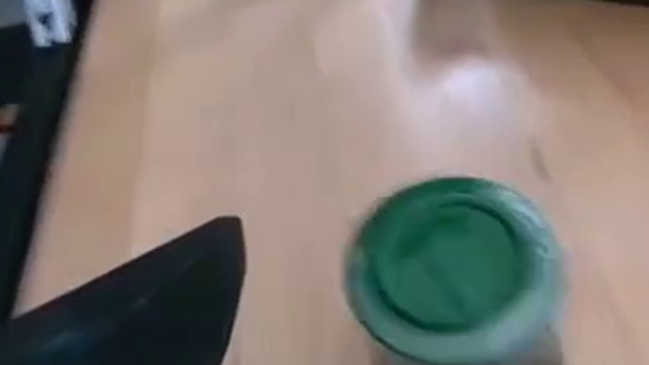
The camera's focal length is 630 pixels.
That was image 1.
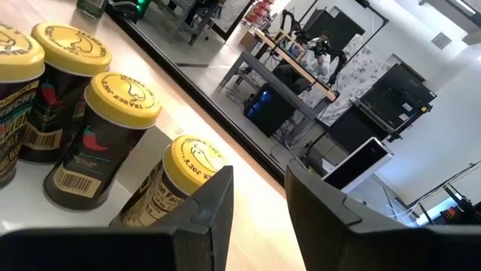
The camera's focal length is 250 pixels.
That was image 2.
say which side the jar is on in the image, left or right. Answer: left
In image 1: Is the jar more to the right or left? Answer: right
